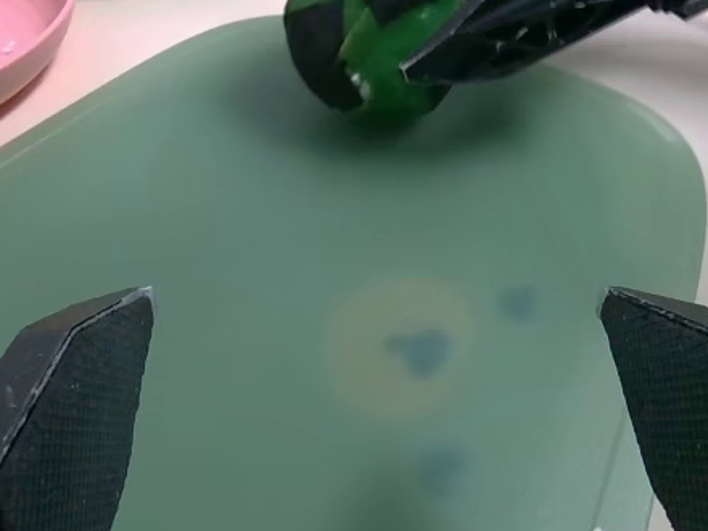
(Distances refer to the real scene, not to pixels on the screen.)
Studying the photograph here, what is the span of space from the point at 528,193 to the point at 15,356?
0.165 meters

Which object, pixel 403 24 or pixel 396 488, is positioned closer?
pixel 396 488

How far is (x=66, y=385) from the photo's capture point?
0.071 m

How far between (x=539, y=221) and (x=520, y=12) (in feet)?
0.200

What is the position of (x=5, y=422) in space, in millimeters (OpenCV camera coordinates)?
(-35, 16, 62)

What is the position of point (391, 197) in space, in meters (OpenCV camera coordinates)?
(0.012, -0.021, 0.200)

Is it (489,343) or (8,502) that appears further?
(489,343)

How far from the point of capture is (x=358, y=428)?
14.3 centimetres

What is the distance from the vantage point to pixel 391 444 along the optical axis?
0.141 metres

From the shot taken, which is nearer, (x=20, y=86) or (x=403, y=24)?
(x=403, y=24)

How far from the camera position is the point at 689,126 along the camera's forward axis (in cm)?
23.7

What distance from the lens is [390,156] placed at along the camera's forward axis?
214 millimetres

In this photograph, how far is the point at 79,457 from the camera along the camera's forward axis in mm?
73

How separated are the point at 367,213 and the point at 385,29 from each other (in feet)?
0.180

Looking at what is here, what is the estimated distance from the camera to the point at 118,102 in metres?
0.236

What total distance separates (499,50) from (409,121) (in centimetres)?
5.5

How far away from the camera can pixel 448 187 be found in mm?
204
